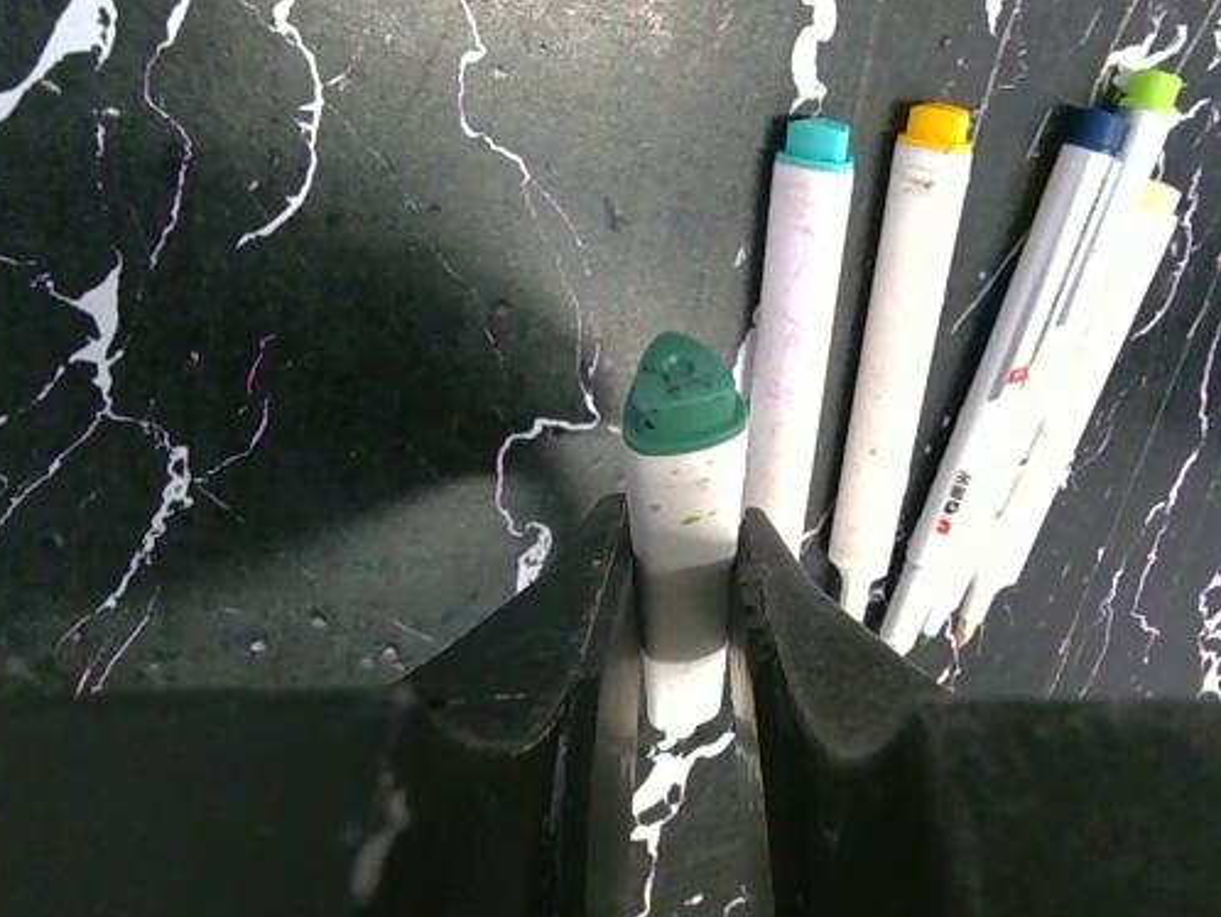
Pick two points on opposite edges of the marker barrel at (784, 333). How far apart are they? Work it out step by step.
Real size ≈ 1.3 cm
Opposite edges: (757, 330), (830, 338)
Size in pixels = sqrt((830 - 757)^2 + (338 - 330)^2) = 73 px
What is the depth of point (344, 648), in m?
0.158
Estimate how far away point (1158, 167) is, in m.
0.205
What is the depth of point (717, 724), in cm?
20.8
